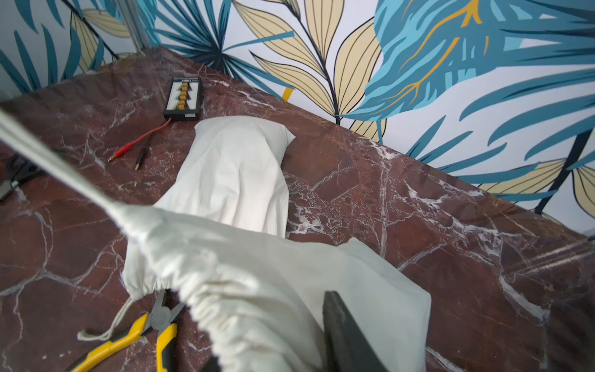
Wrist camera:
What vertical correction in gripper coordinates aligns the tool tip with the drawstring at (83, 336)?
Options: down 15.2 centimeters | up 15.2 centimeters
down 15.2 centimeters

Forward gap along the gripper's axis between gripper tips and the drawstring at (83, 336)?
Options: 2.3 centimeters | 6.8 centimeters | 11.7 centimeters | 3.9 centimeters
6.8 centimeters

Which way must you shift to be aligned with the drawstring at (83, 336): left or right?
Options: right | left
left

